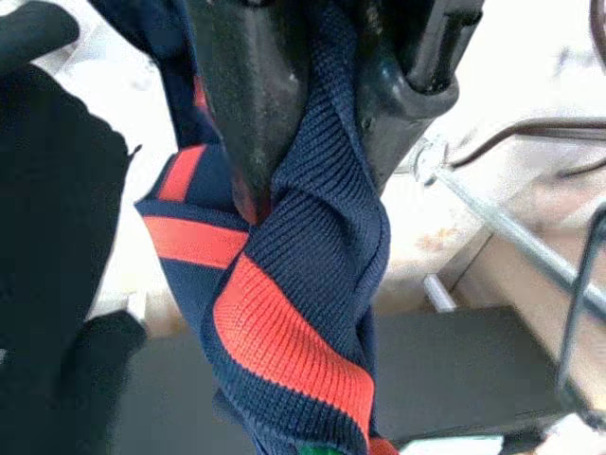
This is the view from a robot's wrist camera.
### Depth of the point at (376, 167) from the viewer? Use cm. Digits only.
6.6

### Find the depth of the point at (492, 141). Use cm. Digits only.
83.8

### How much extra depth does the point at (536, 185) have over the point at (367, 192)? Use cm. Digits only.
106.3

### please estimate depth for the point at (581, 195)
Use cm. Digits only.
121.3

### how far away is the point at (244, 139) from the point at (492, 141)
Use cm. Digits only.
91.4

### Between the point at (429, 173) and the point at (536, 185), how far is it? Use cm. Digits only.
73.1

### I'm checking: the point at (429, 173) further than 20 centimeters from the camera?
Yep.

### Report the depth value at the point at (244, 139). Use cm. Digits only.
6.1

